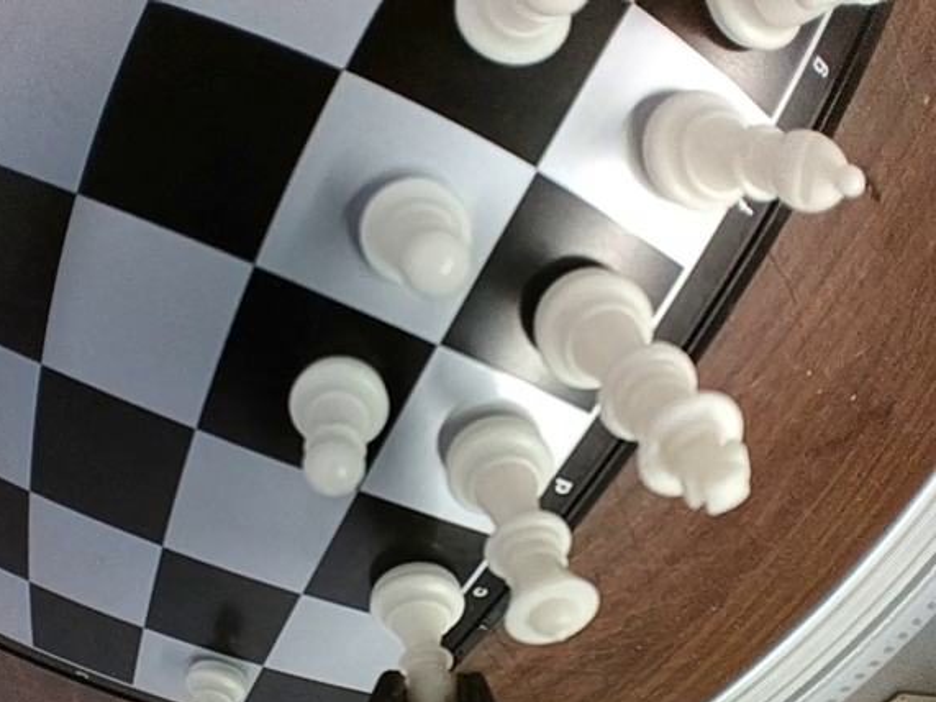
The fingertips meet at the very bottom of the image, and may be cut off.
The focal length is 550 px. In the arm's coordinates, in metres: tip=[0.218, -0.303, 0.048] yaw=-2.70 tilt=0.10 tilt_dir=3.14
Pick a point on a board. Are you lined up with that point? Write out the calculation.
Board: pixel (133, 181)
Spot straight below the gripper: (432, 695)
Gap right in the picture: about -0.044 m
Gap up in the picture: about 0.088 m
Picture right, in the arm's axes = (cos(yaw), sin(yaw)) = (cos(-2.70), sin(-2.70)) = (-0.904, -0.427)
Picture up, in the arm's axes = (-sin(yaw), cos(yaw)) = (0.427, -0.904)
Move = gap right * picture right + gap up * picture up = -0.044 * (-0.904, -0.427) + 0.088 * (0.427, -0.904) = (0.077, -0.061) m
Target = tip + move = (0.218, -0.303) + (0.077, -0.061) = (0.295, -0.364) m
Distance to move = sqrt(0.077^2 + (-0.061)^2) = 0.098 m
Lined up (within 0.02 m)? 0.098 >= 0.02, so no
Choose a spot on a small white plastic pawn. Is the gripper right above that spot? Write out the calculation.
Small white plastic pawn: pixel (512, 31)
Spot straight below the gripper: (432, 695)
Gap right in the picture: about 0.011 m
Gap up in the picture: about 0.105 m
Picture right, in the arm's axes = (cos(yaw), sin(yaw)) = (cos(-2.70), sin(-2.70)) = (-0.904, -0.427)
Picture up, in the arm's axes = (-sin(yaw), cos(yaw)) = (0.427, -0.904)
Move = gap right * picture right + gap up * picture up = 0.011 * (-0.904, -0.427) + 0.105 * (0.427, -0.904) = (0.035, -0.100) m
Target = tip + move = (0.218, -0.303) + (0.035, -0.100) = (0.253, -0.403) m
Distance to move = sqrt(0.035^2 + (-0.100)^2) = 0.106 m
Lined up (within 0.02 m)? 0.106 >= 0.02, so no
